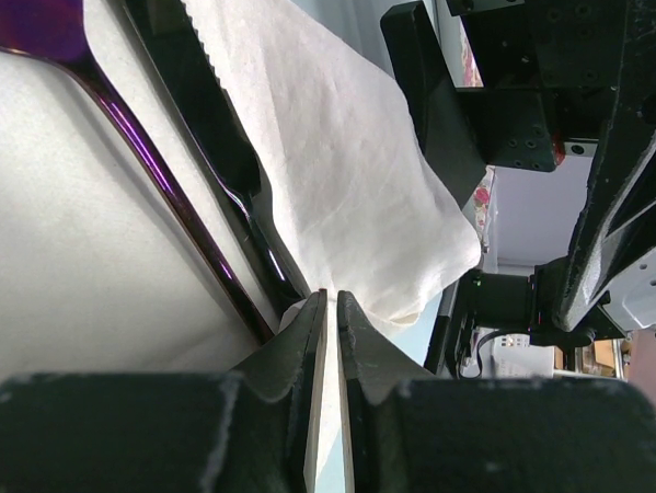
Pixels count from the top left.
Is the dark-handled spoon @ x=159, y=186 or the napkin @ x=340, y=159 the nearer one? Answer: Should be the dark-handled spoon.
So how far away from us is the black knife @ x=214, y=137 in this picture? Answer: 11.0 cm or so.
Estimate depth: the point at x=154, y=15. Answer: About 9.1 cm from the camera.
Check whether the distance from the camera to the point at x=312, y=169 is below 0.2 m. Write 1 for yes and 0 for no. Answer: 1
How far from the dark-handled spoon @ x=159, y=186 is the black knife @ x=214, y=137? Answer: 2.2 cm
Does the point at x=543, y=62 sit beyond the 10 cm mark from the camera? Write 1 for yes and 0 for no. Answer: 1
